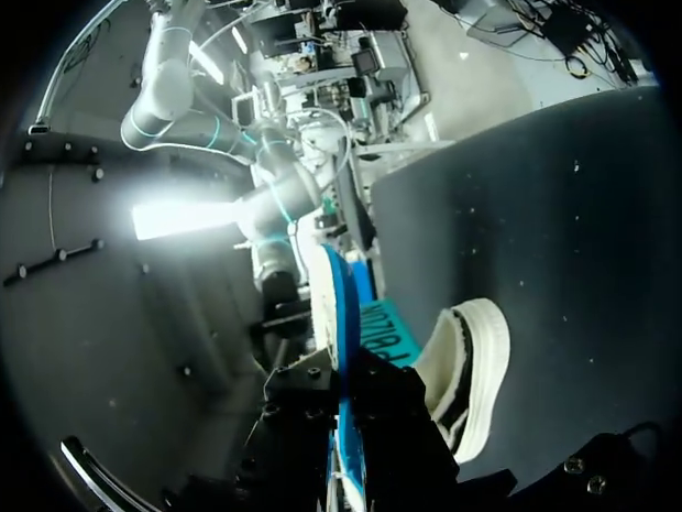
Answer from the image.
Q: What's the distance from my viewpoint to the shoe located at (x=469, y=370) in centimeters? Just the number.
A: 16.5
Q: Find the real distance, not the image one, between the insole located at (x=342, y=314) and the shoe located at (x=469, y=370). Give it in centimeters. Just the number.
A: 15.3
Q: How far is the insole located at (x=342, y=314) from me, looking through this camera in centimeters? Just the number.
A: 9.5
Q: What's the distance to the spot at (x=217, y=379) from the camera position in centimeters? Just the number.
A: 296.5
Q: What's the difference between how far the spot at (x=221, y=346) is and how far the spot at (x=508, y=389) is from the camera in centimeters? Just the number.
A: 318.7
